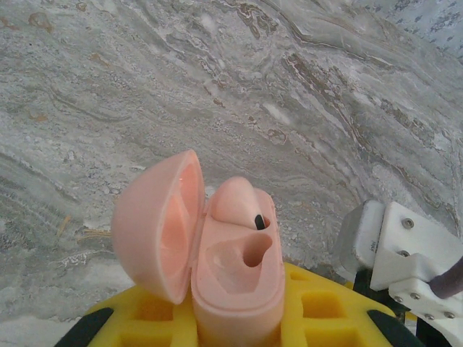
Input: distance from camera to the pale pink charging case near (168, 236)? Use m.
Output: 0.06 metres
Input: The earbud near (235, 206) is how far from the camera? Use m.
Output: 0.07 metres
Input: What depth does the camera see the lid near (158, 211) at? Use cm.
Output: 6 centimetres
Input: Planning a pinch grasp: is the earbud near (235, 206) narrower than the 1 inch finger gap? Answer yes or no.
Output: yes
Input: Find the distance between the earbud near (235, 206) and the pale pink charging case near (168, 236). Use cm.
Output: 2 centimetres
